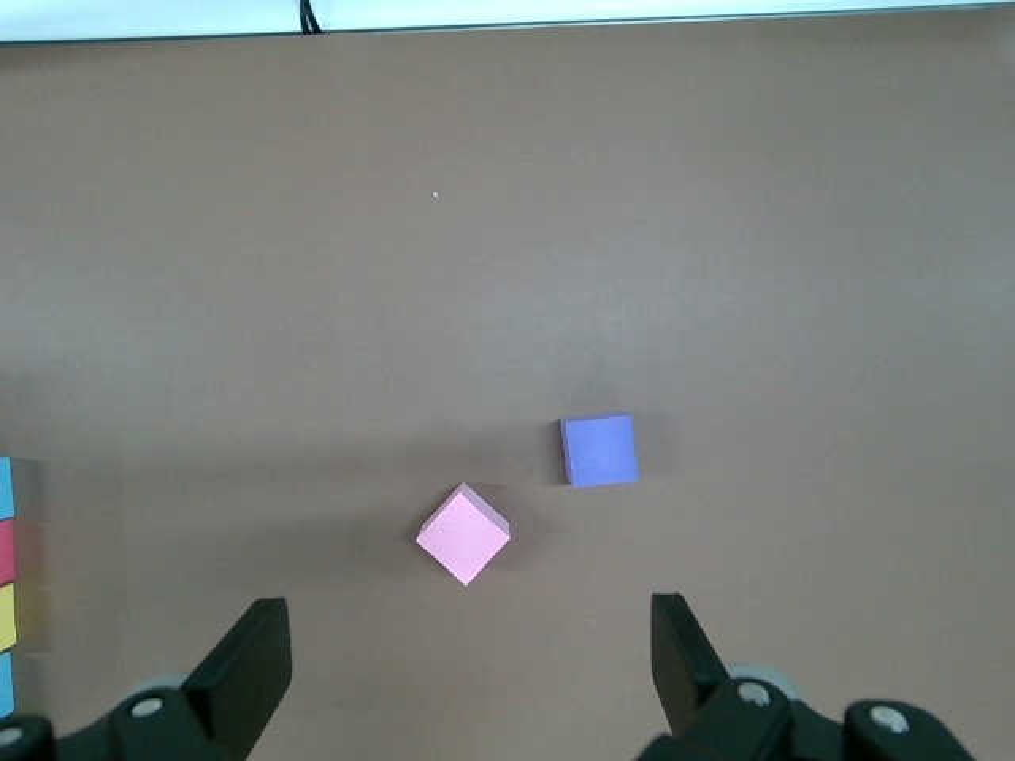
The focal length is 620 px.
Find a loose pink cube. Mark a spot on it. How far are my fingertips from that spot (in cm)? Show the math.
Where the fingertips would meet: at (470, 606), depth ≈ 16.4 cm
Loose pink cube: at (463, 533), depth ≈ 55.0 cm
Ahead = object depth - fingertip depth = 55.0 - 16.4 = 38.6 cm
Right of the fingertips ≈ -3.2 cm
Down from the fingertips ≈ 7.5 cm
Total distance = √(ahead² + right² + down²) = √(38.6² + (-3.2)² + 7.5²) = 39.5 cm
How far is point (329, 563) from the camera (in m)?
0.606
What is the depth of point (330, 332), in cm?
60.3
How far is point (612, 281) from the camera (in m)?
0.607
